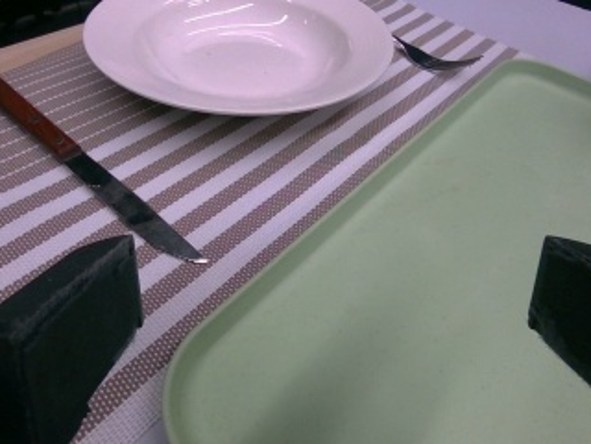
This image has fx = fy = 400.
Prompt: does the striped mat at 277,174 sit further than 10 cm away from the lens
Response: Yes.

Prompt: Estimate depth: the knife at 93,174. I need it in cm.
Response: 22

Prompt: Which one's further back, the surface at 516,226 or the surface at 222,67?
Response: surface at 222,67

Prompt: From where this photo was taken, how far away is the white plate at 237,47? I need it in cm.
Response: 31

